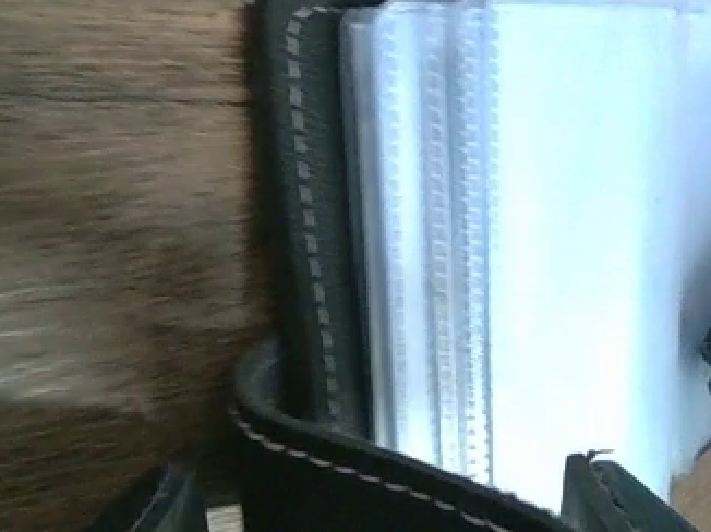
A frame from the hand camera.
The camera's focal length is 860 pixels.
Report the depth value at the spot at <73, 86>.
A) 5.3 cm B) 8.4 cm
B
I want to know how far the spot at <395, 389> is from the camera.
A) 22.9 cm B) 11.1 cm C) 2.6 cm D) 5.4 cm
B
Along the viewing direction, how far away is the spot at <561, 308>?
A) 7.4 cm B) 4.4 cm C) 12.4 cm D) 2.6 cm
C
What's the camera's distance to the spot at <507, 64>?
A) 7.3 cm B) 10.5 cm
B
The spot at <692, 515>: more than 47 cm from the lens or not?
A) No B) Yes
A
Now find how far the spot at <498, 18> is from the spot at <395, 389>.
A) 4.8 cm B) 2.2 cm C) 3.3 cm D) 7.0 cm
A
